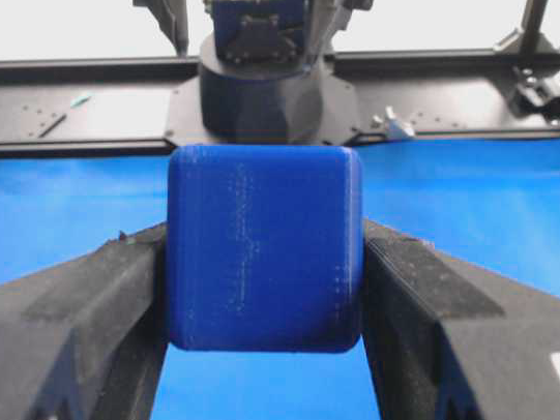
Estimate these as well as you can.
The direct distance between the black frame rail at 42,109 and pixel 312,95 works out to 319 mm.
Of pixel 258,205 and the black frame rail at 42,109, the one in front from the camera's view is pixel 258,205.
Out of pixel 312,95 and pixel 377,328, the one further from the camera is pixel 312,95.
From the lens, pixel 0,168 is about 650 mm away.
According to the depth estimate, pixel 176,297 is 131 mm from the camera.
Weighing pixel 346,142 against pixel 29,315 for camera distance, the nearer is pixel 29,315.
